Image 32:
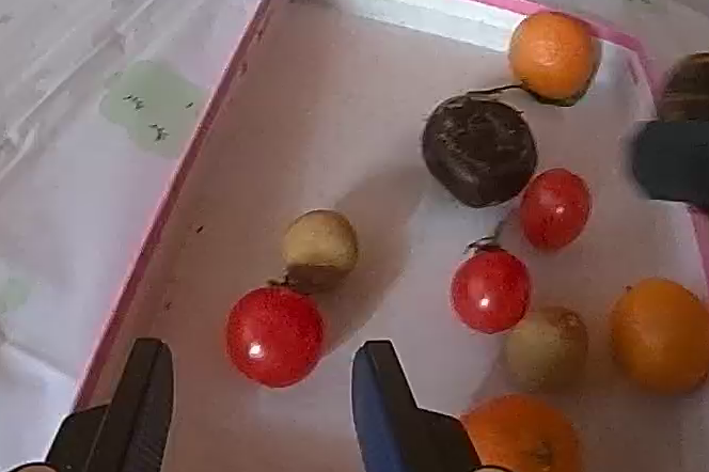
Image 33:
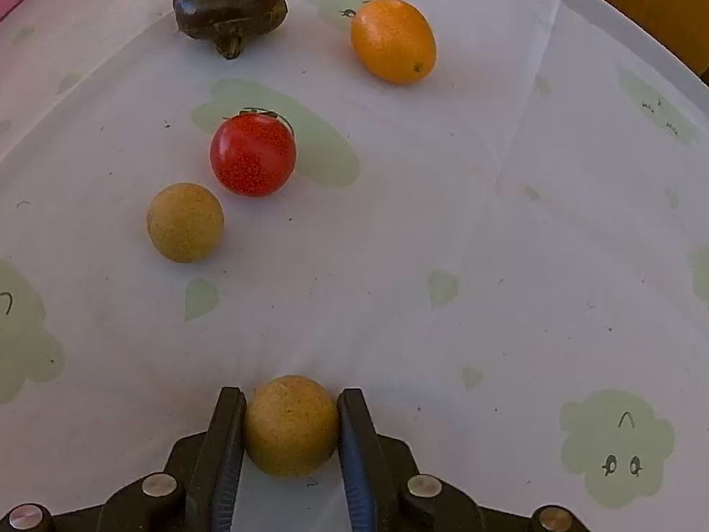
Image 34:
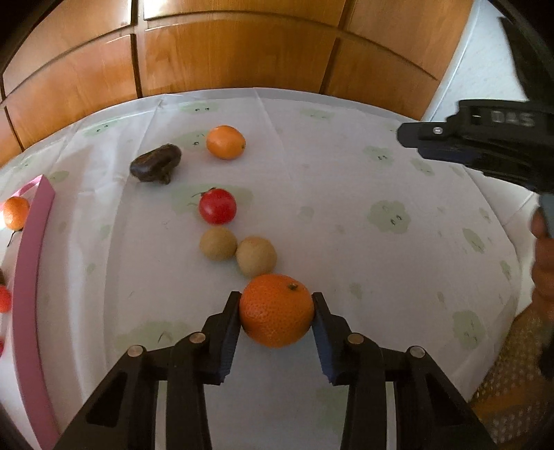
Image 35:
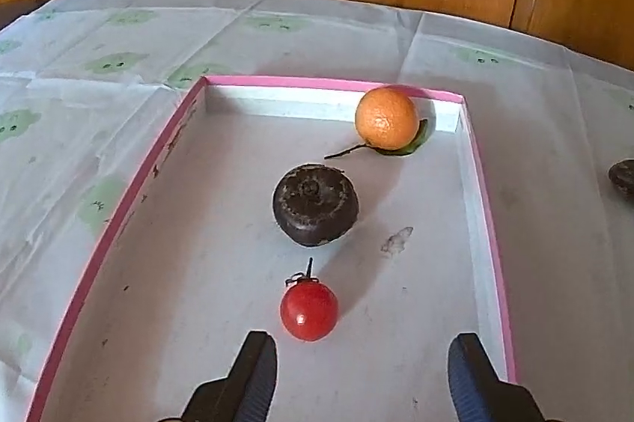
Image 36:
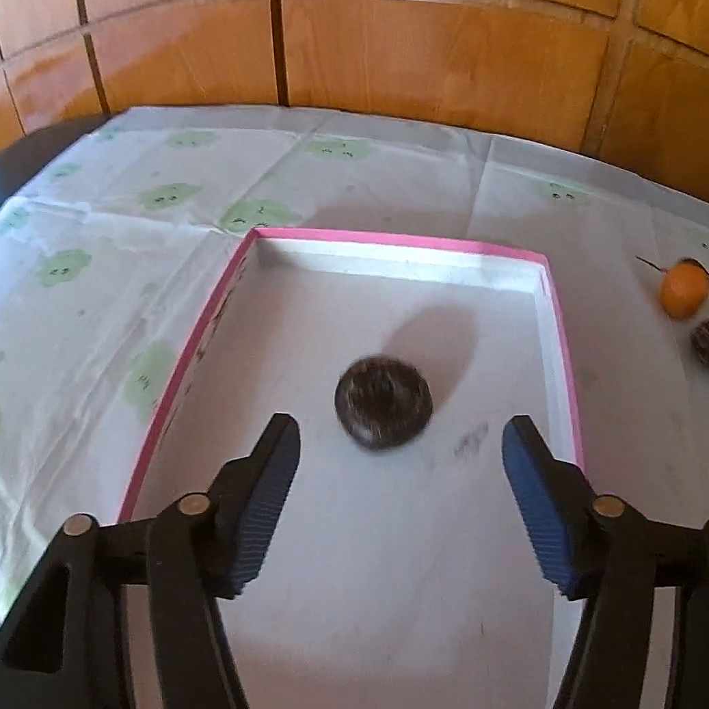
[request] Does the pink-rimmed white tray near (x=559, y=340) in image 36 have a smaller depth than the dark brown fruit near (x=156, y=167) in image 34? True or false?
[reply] False
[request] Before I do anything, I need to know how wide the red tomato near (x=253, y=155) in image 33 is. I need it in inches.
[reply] About 1.1 inches
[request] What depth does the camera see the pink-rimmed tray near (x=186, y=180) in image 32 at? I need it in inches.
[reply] About 8.2 inches
